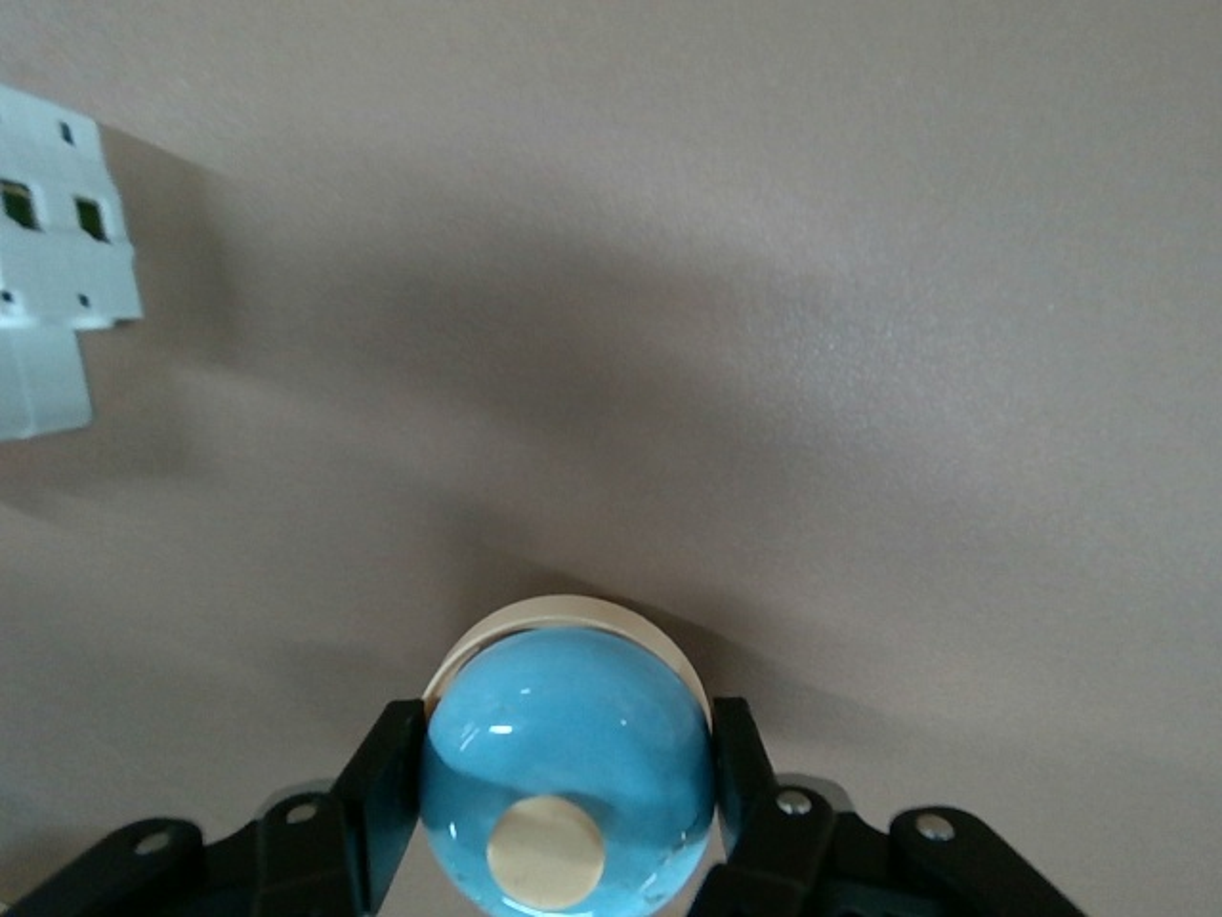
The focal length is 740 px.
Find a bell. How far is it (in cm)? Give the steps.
Pixel: (564, 767)
Opposite edges: (424, 756), (711, 756)
Apparent span = 711 − 424 = 287 px
Real span ≈ 5.3 cm
Distance = focal length × real span ÷ apparent span = 740 × 5.3 ÷ 287 = 13.7 cm
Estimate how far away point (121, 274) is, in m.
0.16
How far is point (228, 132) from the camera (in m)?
0.15
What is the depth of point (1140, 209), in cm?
14.6
